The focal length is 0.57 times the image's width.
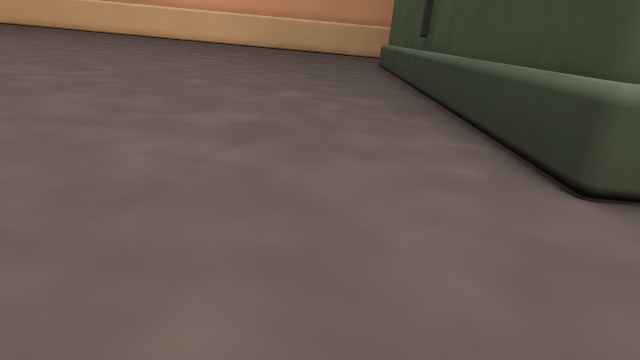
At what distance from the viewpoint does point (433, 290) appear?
11.4 centimetres

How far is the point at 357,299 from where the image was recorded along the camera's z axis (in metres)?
0.107

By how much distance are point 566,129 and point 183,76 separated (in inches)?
18.11

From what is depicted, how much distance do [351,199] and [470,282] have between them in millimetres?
67

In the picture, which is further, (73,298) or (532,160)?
(532,160)

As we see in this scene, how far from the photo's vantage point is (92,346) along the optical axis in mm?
84

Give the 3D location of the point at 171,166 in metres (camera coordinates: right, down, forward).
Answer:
(-0.076, -0.007, 0.191)

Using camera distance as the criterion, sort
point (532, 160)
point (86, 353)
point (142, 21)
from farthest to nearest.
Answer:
point (142, 21) > point (532, 160) > point (86, 353)

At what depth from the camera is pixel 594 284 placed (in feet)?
0.407

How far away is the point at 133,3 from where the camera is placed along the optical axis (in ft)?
4.967

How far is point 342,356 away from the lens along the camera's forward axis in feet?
0.286

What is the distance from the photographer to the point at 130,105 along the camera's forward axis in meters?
0.315

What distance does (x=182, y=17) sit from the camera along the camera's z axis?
4.797ft

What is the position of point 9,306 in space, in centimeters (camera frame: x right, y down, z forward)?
(-7.7, 3.2, 9.3)

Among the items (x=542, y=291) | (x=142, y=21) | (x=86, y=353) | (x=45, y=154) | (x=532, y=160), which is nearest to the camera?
(x=86, y=353)

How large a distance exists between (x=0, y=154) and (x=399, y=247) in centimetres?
19.9

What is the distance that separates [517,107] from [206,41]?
1455 mm

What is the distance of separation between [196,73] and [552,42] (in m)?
0.461

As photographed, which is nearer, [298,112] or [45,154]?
[45,154]

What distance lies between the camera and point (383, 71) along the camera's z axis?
0.905 meters

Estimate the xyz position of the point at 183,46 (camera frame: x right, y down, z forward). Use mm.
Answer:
(-419, -410, 1143)

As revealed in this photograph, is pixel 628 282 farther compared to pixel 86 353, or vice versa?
pixel 628 282

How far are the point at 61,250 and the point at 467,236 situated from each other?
0.143 m
